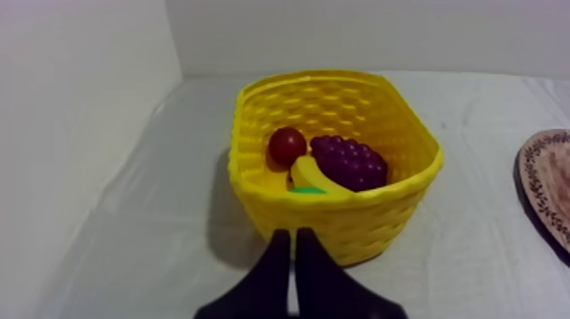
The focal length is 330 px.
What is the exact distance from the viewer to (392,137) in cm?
37.5

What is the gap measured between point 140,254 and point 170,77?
444mm

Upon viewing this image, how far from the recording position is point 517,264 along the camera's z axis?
0.27m

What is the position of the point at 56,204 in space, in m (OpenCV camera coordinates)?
(-0.297, 0.055, 0.349)

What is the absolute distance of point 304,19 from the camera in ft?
2.06

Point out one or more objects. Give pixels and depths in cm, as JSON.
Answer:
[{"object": "banana", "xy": [312, 176], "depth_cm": 36.3}, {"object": "small red fruit", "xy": [287, 145], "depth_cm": 41.5}]

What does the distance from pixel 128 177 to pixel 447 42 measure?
67.3cm

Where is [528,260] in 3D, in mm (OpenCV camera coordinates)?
(264, 106, 272)

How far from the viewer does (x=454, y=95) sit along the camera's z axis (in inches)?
21.70

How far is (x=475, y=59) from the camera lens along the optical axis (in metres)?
0.62

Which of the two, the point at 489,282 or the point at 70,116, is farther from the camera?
the point at 70,116

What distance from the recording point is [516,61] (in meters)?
0.60

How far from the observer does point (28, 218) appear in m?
0.30

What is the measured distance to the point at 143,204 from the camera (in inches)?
16.68

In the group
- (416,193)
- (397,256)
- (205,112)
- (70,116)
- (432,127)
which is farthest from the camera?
(205,112)

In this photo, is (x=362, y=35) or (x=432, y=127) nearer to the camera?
(x=432, y=127)

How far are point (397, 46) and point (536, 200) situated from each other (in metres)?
0.44

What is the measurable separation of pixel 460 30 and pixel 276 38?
399 mm
